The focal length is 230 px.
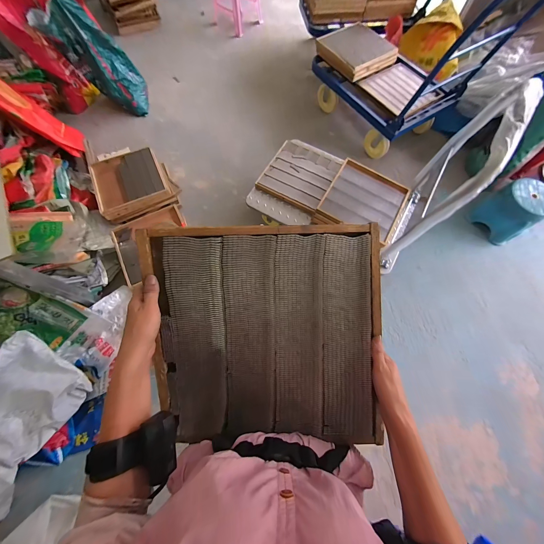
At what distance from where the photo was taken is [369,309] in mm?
413

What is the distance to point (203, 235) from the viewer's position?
1.163 ft

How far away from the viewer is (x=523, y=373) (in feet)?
4.024

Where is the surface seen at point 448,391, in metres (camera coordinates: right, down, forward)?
(0.906, 0.614, 1.181)

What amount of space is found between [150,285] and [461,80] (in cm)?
217.2

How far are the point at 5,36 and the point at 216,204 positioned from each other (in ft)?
5.162

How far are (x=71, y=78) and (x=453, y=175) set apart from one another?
8.999ft

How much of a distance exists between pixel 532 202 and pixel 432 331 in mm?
941

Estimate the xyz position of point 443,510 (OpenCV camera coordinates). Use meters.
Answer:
(0.216, 0.300, 0.289)

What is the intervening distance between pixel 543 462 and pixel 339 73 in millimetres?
2490

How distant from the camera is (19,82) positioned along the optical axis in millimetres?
1611

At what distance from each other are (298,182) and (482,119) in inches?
32.23

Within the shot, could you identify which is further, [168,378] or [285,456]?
[168,378]

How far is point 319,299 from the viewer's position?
412 mm

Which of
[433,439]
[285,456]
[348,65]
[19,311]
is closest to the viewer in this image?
[285,456]

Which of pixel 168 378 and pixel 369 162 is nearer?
pixel 168 378

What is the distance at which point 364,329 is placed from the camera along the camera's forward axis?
0.410 m

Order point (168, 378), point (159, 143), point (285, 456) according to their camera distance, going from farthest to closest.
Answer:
point (159, 143) > point (168, 378) > point (285, 456)

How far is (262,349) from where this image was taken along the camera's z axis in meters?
0.419

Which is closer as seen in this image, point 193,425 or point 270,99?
point 193,425

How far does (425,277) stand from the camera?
1.374m

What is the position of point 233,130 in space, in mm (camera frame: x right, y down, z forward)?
(-292, -1067, 1736)

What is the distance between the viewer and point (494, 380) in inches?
47.45
